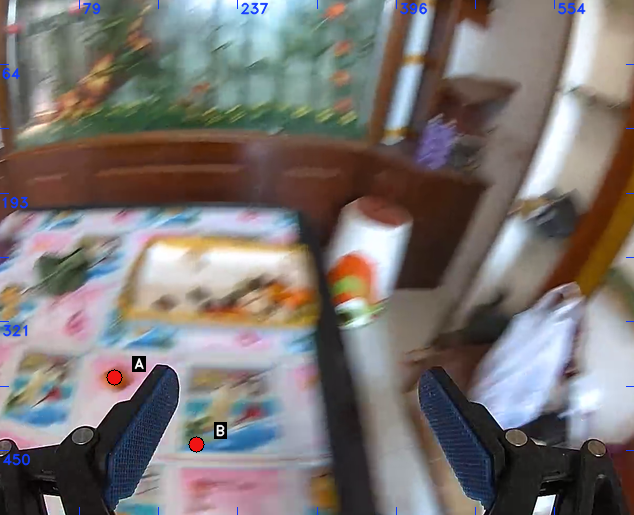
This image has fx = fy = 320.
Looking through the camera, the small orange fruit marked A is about 36.0 cm away.
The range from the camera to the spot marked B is 32.4 cm.
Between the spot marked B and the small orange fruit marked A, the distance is 15.4 cm.
